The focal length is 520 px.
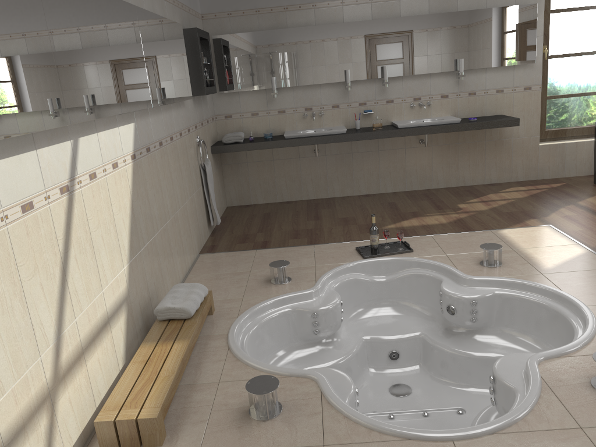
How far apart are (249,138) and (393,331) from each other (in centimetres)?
284

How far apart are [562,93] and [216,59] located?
12.8 ft

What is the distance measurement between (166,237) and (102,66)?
1.39 m

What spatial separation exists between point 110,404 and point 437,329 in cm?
228

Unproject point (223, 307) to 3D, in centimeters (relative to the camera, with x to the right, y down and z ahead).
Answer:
(-49, 55, 338)

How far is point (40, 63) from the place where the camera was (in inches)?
75.5

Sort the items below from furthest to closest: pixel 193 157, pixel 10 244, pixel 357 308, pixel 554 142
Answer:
pixel 554 142
pixel 193 157
pixel 357 308
pixel 10 244

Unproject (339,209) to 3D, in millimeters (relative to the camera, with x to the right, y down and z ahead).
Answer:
(443, -146, 5496)

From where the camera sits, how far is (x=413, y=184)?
601 cm

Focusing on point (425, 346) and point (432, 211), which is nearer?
point (425, 346)

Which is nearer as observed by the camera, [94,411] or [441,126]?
[94,411]

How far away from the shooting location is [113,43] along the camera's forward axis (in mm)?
2669

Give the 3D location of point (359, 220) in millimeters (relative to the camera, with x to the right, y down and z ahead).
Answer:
(600, -31, 5042)

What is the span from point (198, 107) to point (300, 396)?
338cm

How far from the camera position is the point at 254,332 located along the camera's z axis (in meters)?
3.17

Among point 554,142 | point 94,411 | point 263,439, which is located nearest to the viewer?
point 263,439

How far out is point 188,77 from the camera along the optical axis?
430cm

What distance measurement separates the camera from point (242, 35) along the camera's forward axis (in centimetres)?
550

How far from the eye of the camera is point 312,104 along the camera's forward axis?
5772 mm

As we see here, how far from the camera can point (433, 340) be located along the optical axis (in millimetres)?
3504

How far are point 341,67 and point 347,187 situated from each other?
4.41 feet

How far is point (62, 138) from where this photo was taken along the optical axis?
87.1 inches
